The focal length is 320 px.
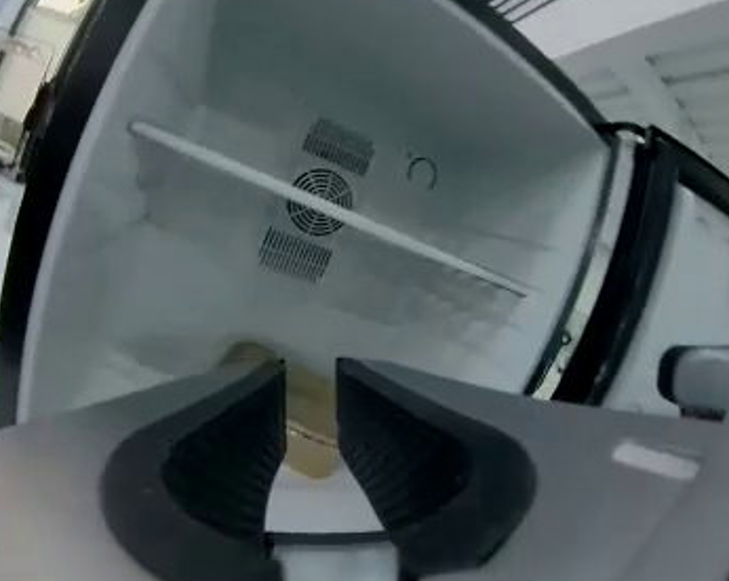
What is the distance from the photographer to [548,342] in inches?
11.22

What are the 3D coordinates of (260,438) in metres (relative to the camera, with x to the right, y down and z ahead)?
(-0.033, 0.051, 0.103)

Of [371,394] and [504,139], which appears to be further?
[504,139]

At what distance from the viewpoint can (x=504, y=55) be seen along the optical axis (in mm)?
185

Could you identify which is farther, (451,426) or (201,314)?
(201,314)

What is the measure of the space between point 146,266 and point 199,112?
0.184 m

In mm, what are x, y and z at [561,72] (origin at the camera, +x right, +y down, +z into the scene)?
(172, -167, 208)

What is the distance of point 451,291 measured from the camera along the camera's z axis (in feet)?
1.300

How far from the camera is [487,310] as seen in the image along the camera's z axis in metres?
0.344

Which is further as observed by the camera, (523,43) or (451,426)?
(523,43)

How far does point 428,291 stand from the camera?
432 mm

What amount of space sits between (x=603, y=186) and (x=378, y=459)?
0.312m

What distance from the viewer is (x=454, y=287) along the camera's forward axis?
1.298ft

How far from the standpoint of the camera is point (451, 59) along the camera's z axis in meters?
0.210

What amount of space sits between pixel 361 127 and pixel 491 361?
0.987 feet

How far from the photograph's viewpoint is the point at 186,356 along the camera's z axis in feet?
1.193

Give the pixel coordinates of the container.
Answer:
(245, 354)

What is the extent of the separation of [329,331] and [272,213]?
17.8 cm
